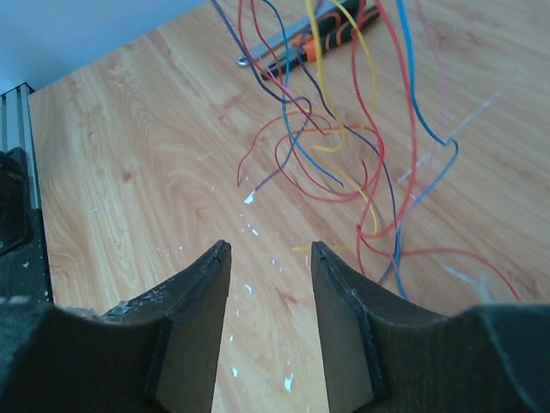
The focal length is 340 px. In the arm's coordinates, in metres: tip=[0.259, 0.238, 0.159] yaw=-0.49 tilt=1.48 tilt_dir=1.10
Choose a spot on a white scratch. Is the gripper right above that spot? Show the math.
White scratch: pixel (289, 379)
Going straight down, the gripper lands at: (304, 333)
Offset right in the picture ≈ -0.013 m
Offset up in the picture ≈ -0.032 m
Picture right, in the arm's axes = (cos(yaw), sin(yaw)) = (cos(-0.49), sin(-0.49)) = (0.882, -0.471)
Picture up, in the arm's axes = (-sin(yaw), cos(yaw)) = (0.471, 0.882)
Move = offset right × picture right + offset up × picture up = -0.013 × (0.882, -0.471) + (-0.032) × (0.471, 0.882) = (-0.027, -0.022) m
Target = tip + move = (0.259, 0.238) + (-0.027, -0.022) = (0.232, 0.216) m
Distance to move = √((-0.027)² + (-0.022)²) = 0.035 m
Lined up (within 0.02 m)? 0.035 ≥ 0.02, so no
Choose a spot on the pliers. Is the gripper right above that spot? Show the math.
Pliers: pixel (335, 27)
Going straight down, the gripper lands at: (304, 333)
Offset right in the picture ≈ 0.073 m
Offset up in the picture ≈ 0.421 m
Picture right, in the arm's axes = (cos(yaw), sin(yaw)) = (cos(-0.49), sin(-0.49)) = (0.882, -0.471)
Picture up, in the arm's axes = (-sin(yaw), cos(yaw)) = (0.471, 0.882)
Move = offset right × picture right + offset up × picture up = 0.073 × (0.882, -0.471) + 0.421 × (0.471, 0.882) = (0.263, 0.337) m
Target = tip + move = (0.259, 0.238) + (0.263, 0.337) = (0.522, 0.575) m
Distance to move = √(0.263² + 0.337²) = 0.427 m
Lined up (within 0.02 m)? 0.427 ≥ 0.02, so no
